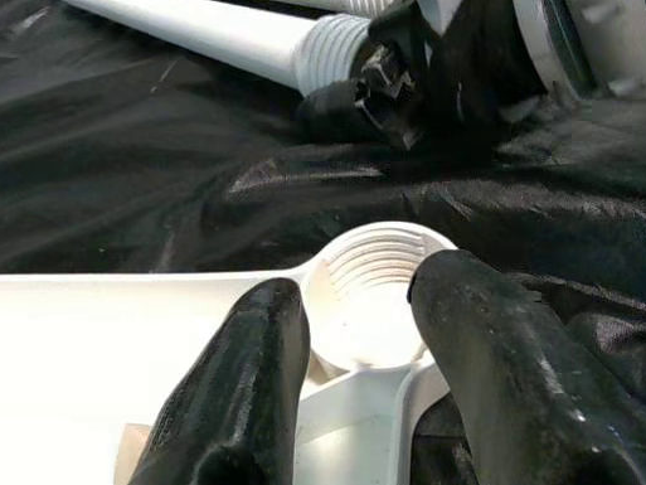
What's the depth to the surface at (414, 313), in inches? -> 4.3
What's the depth of the surface at (437, 241) in this frame, in inches? -> 6.9
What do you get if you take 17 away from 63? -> Taking 17 away from 63 leaves 46.
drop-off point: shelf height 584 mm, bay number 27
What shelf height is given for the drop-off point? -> The shelf height given is 584 mm.
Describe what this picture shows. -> Two dark gripper fingers are on either side of a round, ridged opening in a white plastic part, with white tubes with ridged ends and other black and white parts lying behind it on a black sheet.
The open round threaded socket at (373, 297) and the surface at (427, 319): which is further from the camera? -> open round threaded socket at (373, 297)
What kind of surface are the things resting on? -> They are resting on a wrinkled, slightly shiny black sheet.
How far from the open round threaded socket at (373, 297) is the surface at (602, 86), in inches? -> 4.1
